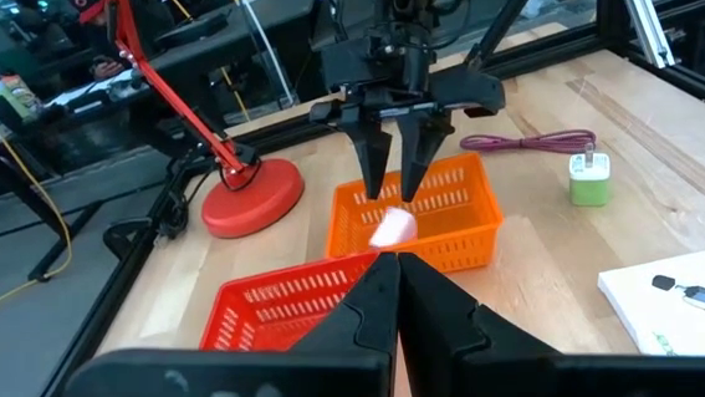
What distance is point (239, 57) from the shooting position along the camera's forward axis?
3.044ft

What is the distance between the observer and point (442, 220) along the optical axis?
1.378ft

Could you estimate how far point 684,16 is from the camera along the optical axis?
1.886ft

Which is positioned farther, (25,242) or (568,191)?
(25,242)

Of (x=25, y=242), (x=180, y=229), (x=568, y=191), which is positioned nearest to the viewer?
(x=568, y=191)

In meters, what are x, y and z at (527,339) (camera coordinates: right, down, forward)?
(0.027, 0.022, 0.061)

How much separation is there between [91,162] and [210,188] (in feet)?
11.183

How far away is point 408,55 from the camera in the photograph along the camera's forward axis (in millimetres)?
331

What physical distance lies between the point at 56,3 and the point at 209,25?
2839 millimetres

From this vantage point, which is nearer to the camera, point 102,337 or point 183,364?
point 183,364

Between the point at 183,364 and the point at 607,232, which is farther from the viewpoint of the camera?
the point at 607,232

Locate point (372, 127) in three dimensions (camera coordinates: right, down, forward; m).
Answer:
(0.020, -0.069, 0.394)

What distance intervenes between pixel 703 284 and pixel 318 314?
11.60 inches

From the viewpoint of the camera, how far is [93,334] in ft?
1.466

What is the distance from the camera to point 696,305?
25.7cm

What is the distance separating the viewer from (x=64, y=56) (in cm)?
306.9

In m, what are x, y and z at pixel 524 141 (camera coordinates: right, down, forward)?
(0.203, -0.068, 0.471)

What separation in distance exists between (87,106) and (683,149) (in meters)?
2.071

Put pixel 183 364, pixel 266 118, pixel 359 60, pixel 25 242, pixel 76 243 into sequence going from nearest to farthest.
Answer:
pixel 183 364 → pixel 359 60 → pixel 266 118 → pixel 76 243 → pixel 25 242

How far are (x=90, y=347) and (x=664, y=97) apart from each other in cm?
71.3

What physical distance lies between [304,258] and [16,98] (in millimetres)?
2191

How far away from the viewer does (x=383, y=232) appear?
371 millimetres

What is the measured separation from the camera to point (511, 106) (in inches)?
21.92
